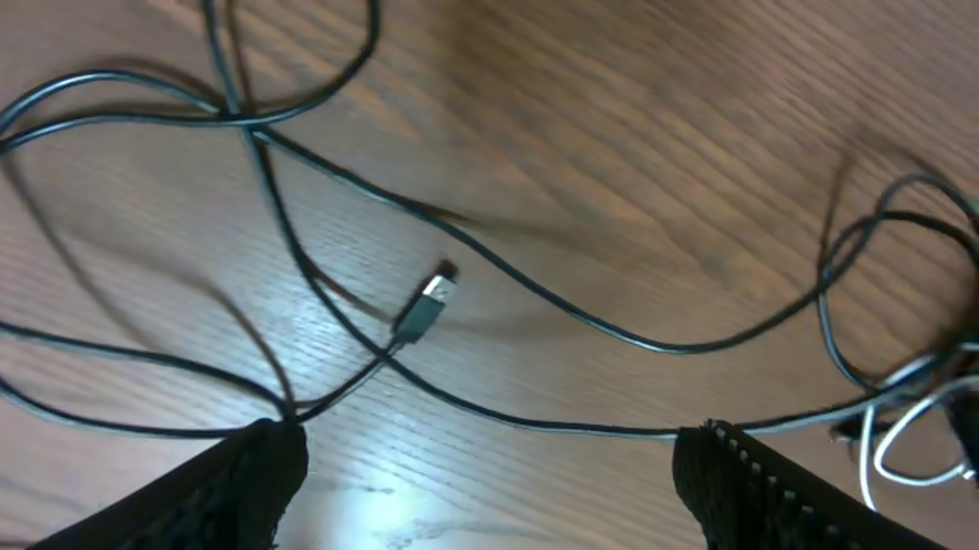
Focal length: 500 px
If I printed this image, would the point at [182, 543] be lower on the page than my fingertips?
Yes.

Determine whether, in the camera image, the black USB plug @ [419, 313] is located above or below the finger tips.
In the camera image, the black USB plug @ [419, 313] is above the finger tips.

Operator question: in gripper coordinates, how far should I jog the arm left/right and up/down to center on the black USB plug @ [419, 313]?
You'd move 3.6 cm to the left and 5.3 cm down.

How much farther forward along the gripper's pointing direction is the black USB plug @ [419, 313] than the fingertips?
Roughly 14.2 cm ahead of the tips.

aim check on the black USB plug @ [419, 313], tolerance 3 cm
No.

